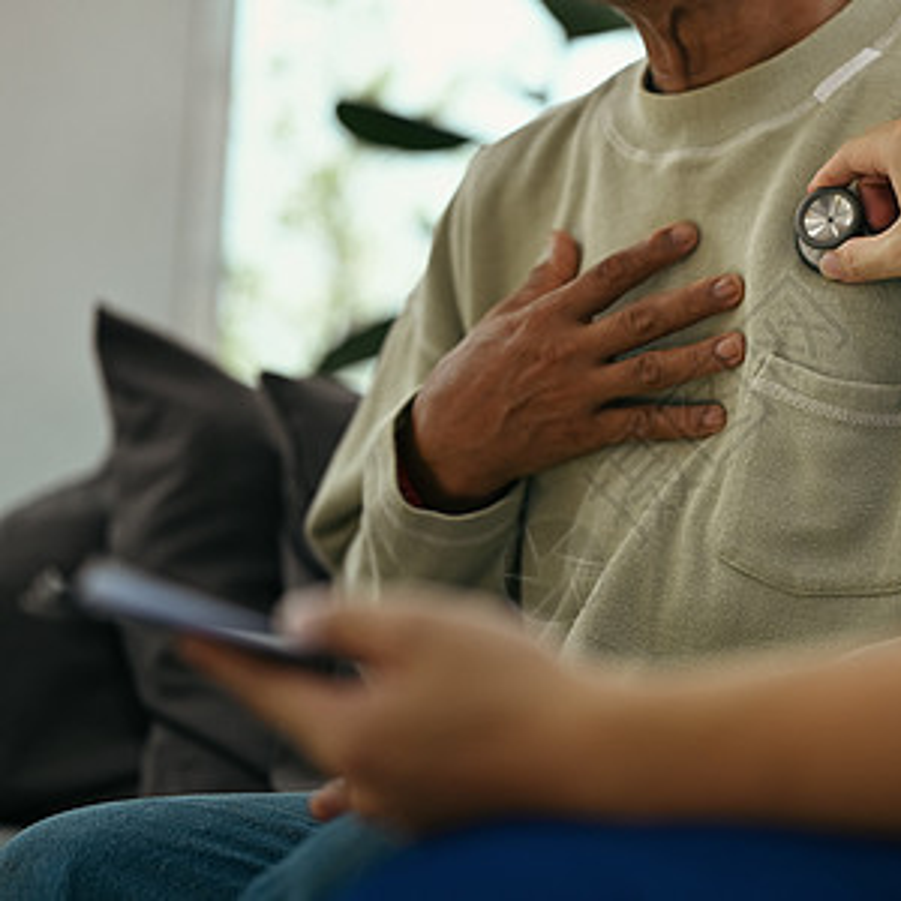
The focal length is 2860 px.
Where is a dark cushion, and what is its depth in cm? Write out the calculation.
Location: (187, 539)
Edges: (169, 340), (211, 785)
Apparent size = sqrt((211 - 169)**2 + (785 - 340)**2) = 447 px
Physical size ~ 36.1 cm
Distance = focal length * physical size / apparent size = 2860 * 36.1 / 447 = 231.0 cm
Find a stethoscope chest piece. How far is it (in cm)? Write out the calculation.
Location: (827, 223)
Edges: (800, 253), (854, 193)
Apparent size = sqrt((854 - 800)**2 + (253 - 193)**2) = 81 px
Physical size ~ 4.3 cm
Distance = focal length * physical size / apparent size = 2860 * 4.3 / 81 = 151.8 cm
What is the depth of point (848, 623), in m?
1.491
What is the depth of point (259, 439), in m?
2.342
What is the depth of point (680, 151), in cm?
162.8
